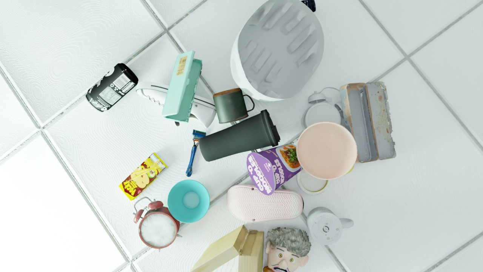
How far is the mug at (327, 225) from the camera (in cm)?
93.1
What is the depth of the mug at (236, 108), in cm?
94.9
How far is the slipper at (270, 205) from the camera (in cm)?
97.4
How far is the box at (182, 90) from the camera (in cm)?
91.6
